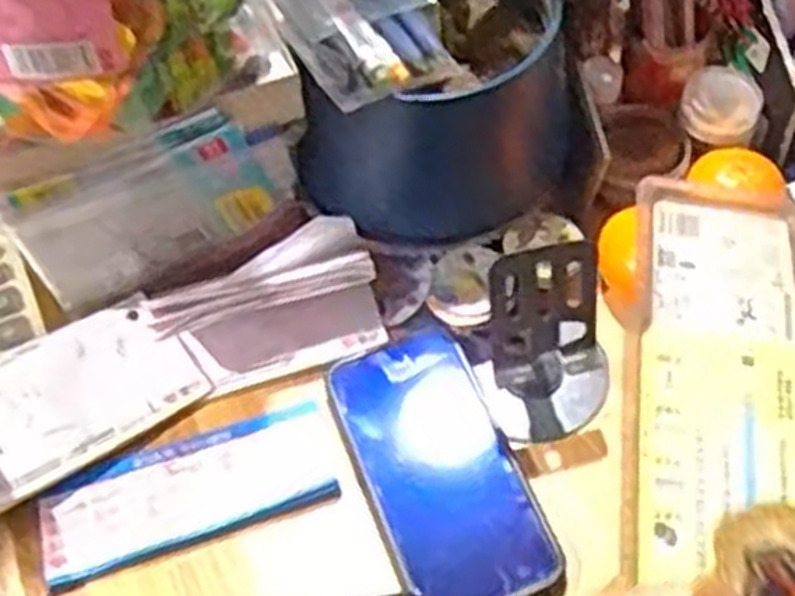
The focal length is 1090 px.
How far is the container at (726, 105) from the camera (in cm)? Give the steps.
Edges: (680, 103), (764, 103)
True size ≈ 5.4 cm
Size in the image = 764 - 680 = 84 px
Distance from the camera = focal length · true size / size in the image = 1090 · 5.4 / 84 = 70.1 cm
